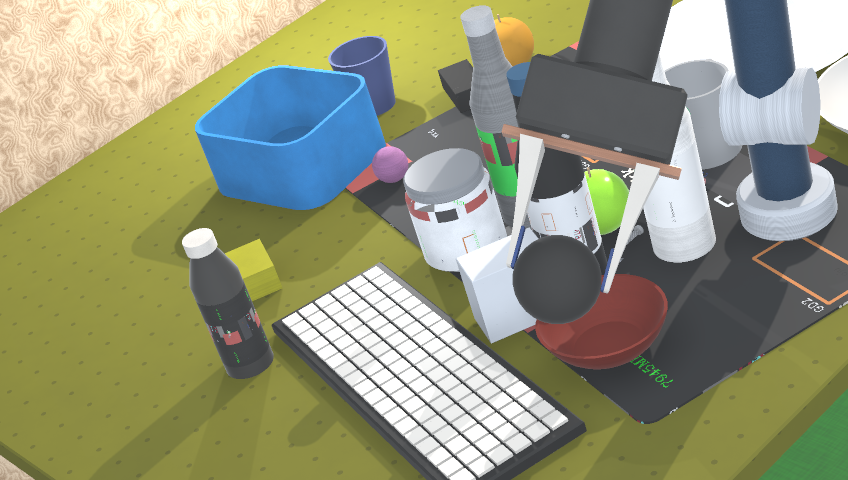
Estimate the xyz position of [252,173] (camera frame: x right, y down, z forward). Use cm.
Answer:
(-19.0, -7.4, 180.0)

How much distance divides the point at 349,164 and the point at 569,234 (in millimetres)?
394

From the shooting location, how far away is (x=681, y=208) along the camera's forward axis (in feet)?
4.89

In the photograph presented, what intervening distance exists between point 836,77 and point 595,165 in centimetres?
26.1

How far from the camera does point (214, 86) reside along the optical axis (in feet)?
6.92

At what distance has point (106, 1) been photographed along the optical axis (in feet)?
6.58

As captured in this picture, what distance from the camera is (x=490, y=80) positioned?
5.112 ft

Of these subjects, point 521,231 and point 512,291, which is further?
point 512,291

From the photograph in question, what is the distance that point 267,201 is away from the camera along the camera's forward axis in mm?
1816

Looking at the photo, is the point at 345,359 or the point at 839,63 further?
the point at 839,63

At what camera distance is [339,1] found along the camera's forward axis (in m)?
2.22

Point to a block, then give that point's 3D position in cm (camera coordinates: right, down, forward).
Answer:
(458, 83), at (4.0, -18.1, 187.6)

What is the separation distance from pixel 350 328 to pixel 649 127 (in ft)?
1.97

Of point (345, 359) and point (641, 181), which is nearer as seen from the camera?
point (641, 181)

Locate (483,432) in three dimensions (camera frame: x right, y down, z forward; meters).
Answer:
(0.050, 0.163, 1.378)

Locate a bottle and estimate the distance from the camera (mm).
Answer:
(226, 307), 1518 mm

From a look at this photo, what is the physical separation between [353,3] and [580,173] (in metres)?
0.82

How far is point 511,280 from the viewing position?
4.835 ft

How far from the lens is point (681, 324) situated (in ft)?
4.75
